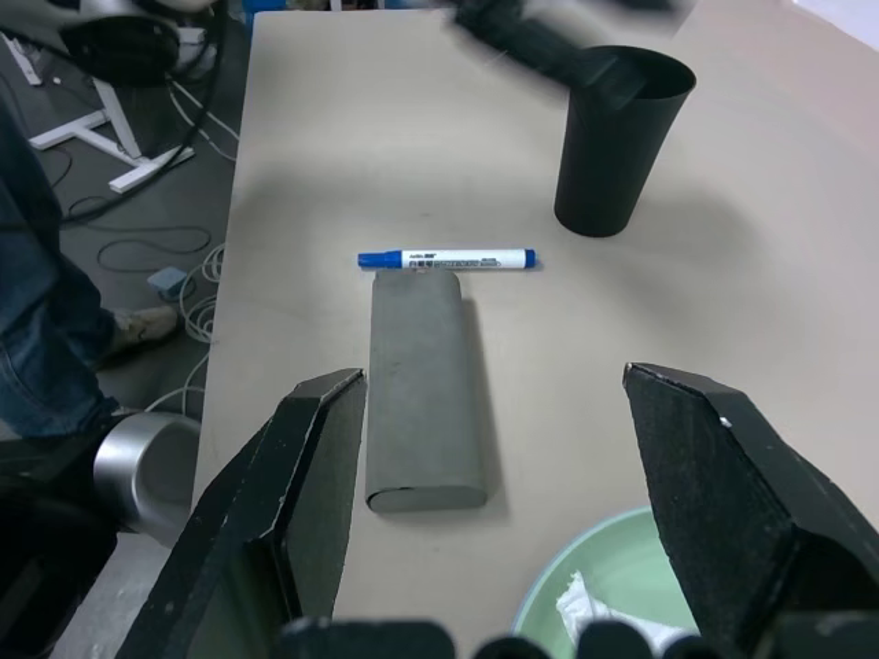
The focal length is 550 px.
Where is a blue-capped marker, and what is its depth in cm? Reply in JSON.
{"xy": [456, 260], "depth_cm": 37.7}
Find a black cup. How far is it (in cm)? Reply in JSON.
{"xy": [614, 140], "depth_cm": 34.7}
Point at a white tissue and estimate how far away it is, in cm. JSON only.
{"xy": [578, 607], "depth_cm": 23.0}
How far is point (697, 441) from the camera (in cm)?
7.6
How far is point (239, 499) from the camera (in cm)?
6.4
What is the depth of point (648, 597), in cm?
24.0
